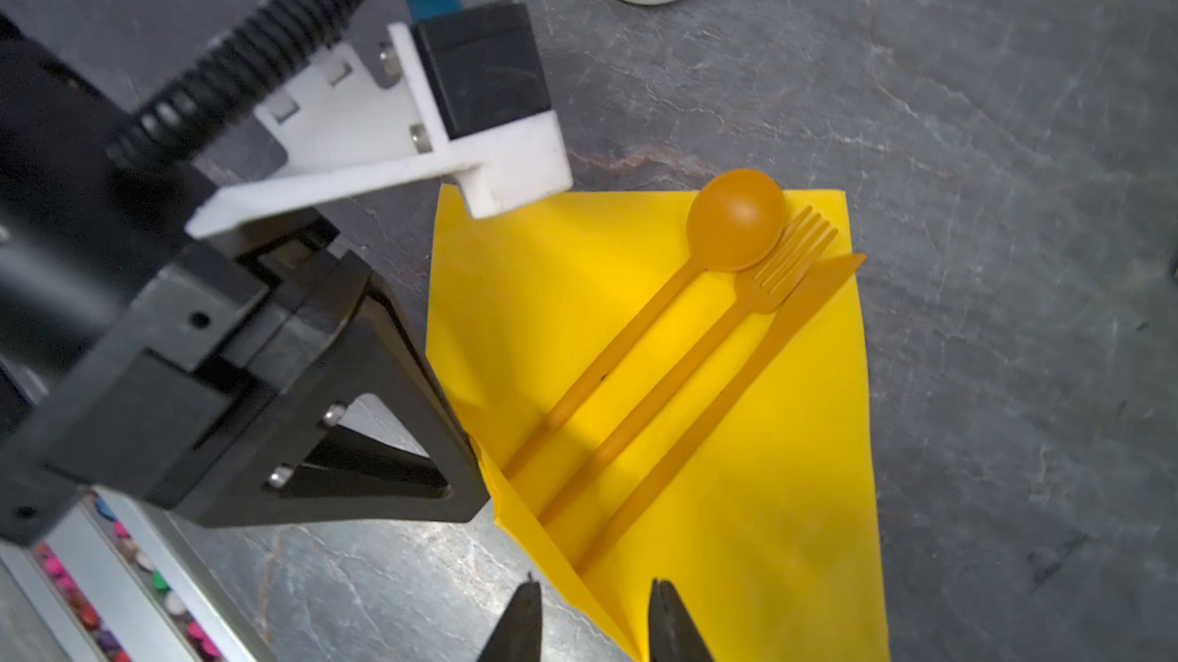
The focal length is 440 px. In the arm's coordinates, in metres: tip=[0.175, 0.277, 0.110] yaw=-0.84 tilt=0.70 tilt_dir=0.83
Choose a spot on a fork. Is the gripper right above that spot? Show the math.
Fork: pixel (762, 284)
Spot straight below the gripper: (608, 536)
Error right in the picture ≈ 0.073 m
Error up in the picture ≈ 0.104 m
Picture right, in the arm's axes = (cos(yaw), sin(yaw)) = (cos(-0.84), sin(-0.84)) = (0.667, -0.745)
Picture up, in the arm's axes = (-sin(yaw), cos(yaw)) = (0.745, 0.667)
Move = error right × picture right + error up × picture up = 0.073 × (0.667, -0.745) + 0.104 × (0.745, 0.667) = (0.126, 0.015) m
Target = tip + move = (0.175, 0.277) + (0.126, 0.015) = (0.301, 0.292) m
Distance to move = √(0.126² + 0.015²) = 0.127 m
Lined up (within 0.02 m)? 0.127 ≥ 0.02, so no
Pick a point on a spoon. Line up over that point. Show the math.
Spoon: pixel (737, 217)
Spot straight below the gripper: (608, 536)
Error right in the picture ≈ 0.060 m
Error up in the picture ≈ 0.128 m
Picture right, in the arm's axes = (cos(yaw), sin(yaw)) = (cos(-0.84), sin(-0.84)) = (0.667, -0.745)
Picture up, in the arm's axes = (-sin(yaw), cos(yaw)) = (0.745, 0.667)
Move = error right × picture right + error up × picture up = 0.060 × (0.667, -0.745) + 0.128 × (0.745, 0.667) = (0.135, 0.041) m
Target = tip + move = (0.175, 0.277) + (0.135, 0.041) = (0.310, 0.318) m
Distance to move = √(0.135² + 0.041²) = 0.141 m
Lined up before moving (within 0.02 m)? 0.141 ≥ 0.02, so no
